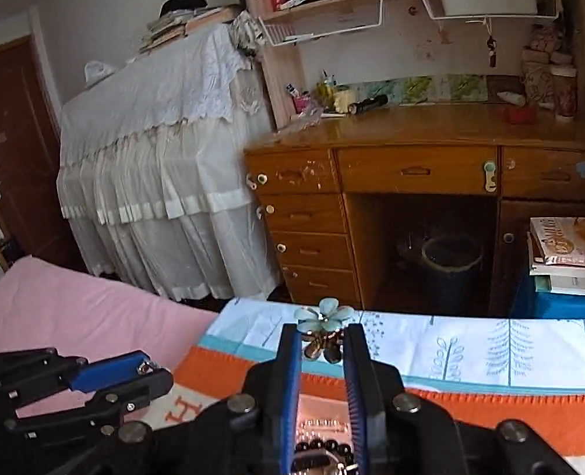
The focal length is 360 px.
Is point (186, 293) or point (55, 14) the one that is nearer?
point (186, 293)

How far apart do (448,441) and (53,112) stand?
354.0 centimetres

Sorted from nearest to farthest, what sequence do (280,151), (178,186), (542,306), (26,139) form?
(542,306) → (280,151) → (178,186) → (26,139)

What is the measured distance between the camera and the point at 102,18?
181.7cm

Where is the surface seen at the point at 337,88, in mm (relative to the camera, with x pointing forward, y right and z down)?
(1428, 185, -639)

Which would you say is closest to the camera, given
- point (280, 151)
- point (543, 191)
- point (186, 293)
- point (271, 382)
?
point (271, 382)

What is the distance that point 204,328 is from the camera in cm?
75.0

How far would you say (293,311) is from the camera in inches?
21.41

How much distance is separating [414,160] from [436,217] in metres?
0.51

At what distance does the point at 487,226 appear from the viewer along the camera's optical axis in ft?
4.10

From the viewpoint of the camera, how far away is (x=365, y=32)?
1.27 meters

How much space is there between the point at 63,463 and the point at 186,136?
129.9cm

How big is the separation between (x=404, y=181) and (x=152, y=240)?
3.699ft

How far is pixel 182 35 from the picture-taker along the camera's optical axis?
1.30m

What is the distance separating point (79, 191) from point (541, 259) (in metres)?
2.15

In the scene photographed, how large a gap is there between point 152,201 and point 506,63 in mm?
1534

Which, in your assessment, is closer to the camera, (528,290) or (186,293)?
(528,290)

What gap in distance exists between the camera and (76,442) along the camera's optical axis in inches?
4.77

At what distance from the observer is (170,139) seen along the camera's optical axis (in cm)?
131.7

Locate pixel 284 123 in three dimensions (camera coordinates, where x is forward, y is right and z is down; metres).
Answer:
(1.404, -0.039, -0.466)

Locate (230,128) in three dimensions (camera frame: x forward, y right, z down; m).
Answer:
(1.290, -0.238, -0.410)

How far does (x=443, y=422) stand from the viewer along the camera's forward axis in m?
0.07

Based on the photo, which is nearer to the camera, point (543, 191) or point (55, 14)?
point (543, 191)
